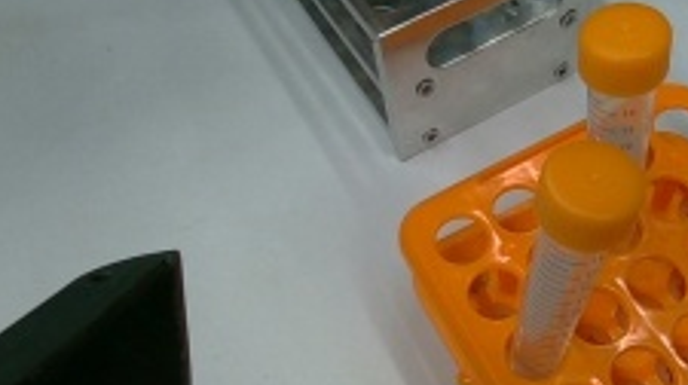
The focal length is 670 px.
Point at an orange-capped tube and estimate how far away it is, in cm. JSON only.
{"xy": [625, 44], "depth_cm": 14.7}
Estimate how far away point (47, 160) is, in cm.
31.9
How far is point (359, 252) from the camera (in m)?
0.278
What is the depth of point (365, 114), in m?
0.316
